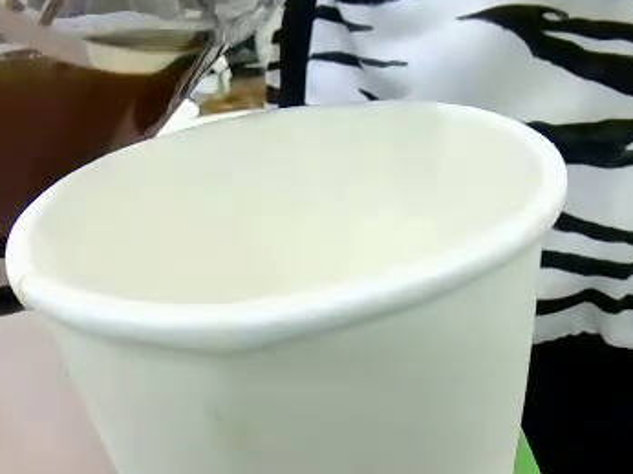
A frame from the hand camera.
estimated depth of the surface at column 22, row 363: 18.9in
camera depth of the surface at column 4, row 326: 21.5in
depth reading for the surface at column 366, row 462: 2.9in
